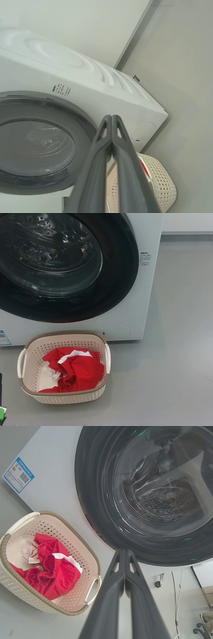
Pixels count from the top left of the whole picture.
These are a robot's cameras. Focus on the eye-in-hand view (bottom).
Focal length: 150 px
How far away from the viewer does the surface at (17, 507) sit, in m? 0.522 m or so.
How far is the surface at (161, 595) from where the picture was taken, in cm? Estimated at 122.7 cm.
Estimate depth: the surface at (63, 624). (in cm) Around 48.5 cm.
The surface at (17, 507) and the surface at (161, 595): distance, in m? About 1.242 m.
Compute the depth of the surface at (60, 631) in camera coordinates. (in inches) The camera is 18.5 in from the surface at (60, 631).
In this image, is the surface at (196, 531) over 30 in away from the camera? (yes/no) no
